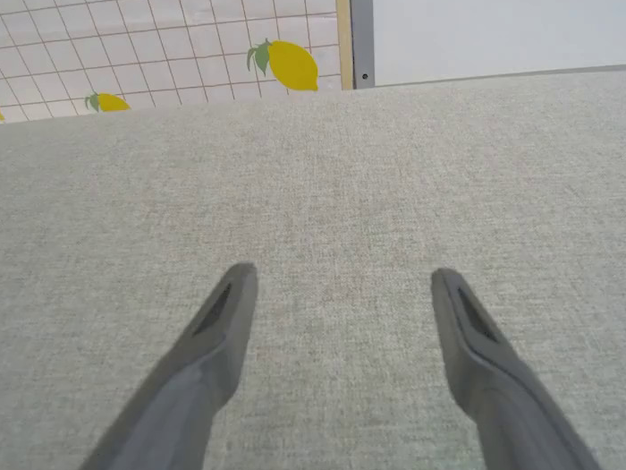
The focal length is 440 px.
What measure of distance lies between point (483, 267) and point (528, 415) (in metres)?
0.078

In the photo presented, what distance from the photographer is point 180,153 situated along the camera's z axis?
22.5cm

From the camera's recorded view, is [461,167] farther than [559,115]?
No

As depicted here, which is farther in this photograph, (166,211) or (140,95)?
(140,95)

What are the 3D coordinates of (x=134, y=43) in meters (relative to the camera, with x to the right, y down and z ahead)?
(-0.291, -0.314, 0.728)

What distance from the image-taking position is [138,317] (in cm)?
13.9

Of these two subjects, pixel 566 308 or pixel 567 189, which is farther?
pixel 567 189

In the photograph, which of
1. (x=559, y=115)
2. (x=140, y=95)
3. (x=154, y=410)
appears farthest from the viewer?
(x=140, y=95)

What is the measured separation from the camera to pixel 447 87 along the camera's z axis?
0.864 ft

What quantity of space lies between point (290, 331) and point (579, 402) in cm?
7.6

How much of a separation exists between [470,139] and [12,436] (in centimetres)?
20.5

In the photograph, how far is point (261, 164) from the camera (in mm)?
207

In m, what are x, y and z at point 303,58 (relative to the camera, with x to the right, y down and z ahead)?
(-0.014, -0.294, 0.737)

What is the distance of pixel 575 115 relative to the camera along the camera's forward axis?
0.220 metres

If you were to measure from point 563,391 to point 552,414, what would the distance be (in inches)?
1.89

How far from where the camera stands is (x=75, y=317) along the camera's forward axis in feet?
0.465

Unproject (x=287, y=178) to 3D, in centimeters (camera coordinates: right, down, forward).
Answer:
(-1.1, -2.5, 19.4)

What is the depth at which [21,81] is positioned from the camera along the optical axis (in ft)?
2.537

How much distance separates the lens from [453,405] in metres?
0.107

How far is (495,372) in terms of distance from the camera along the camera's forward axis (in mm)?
74

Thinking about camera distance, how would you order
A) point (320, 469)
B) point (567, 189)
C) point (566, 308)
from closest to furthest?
point (320, 469), point (566, 308), point (567, 189)

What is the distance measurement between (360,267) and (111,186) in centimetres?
12.8

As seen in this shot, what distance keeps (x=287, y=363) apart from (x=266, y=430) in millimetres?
19
